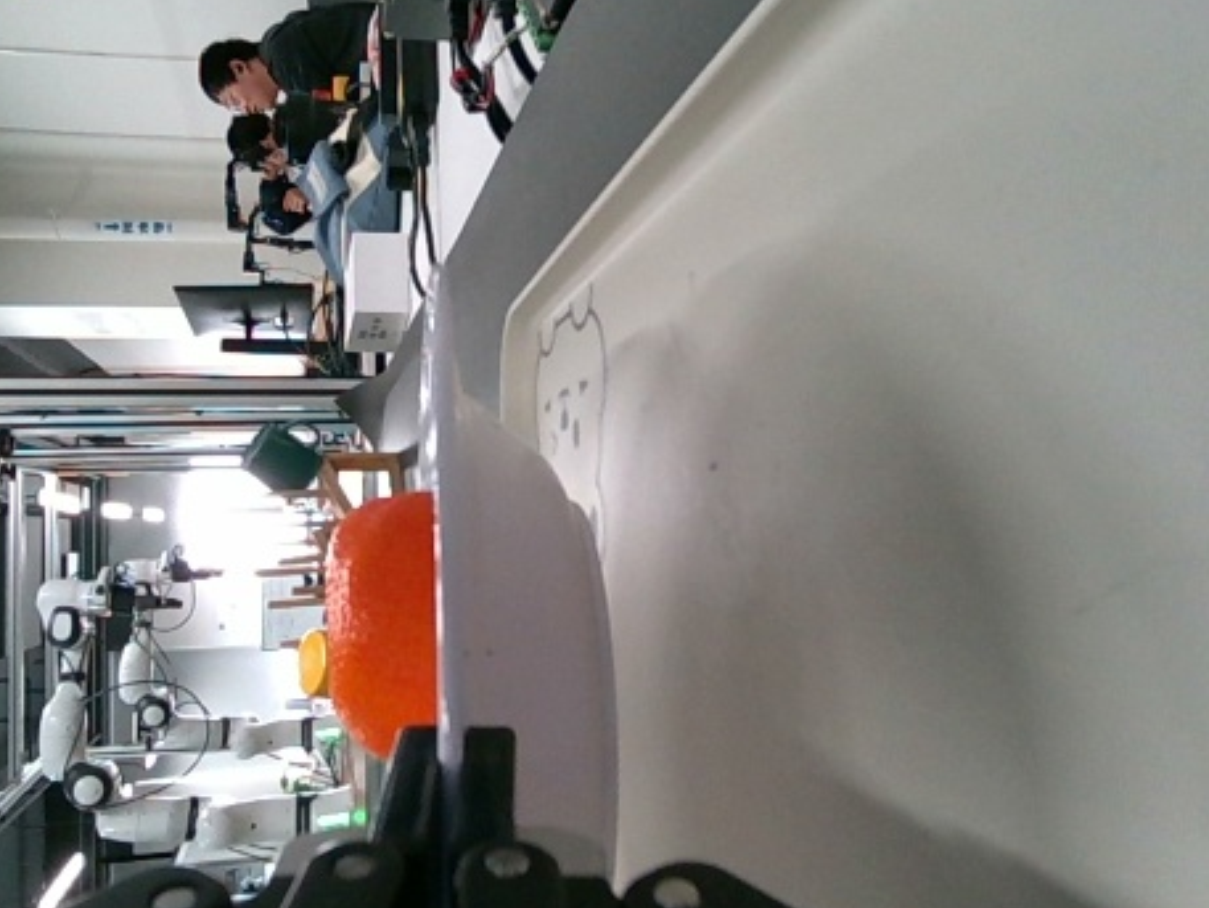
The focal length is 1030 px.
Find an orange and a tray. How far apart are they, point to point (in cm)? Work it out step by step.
Orange: pixel (382, 620), depth ≈ 21.1 cm
Tray: pixel (969, 464), depth ≈ 14.3 cm
Gap across the image ≈ 9.6 cm
Depth gap = 21.1 − 14.3 = 6.8 cm
Straight-line distance = √(gap across the image² + depth gap²) = √(9.6² + 6.8²) = 11.8 cm
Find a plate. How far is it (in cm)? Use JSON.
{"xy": [541, 594], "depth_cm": 17.7}
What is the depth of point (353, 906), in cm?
11.1
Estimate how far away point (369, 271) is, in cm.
113.8
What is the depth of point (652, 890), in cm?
11.1
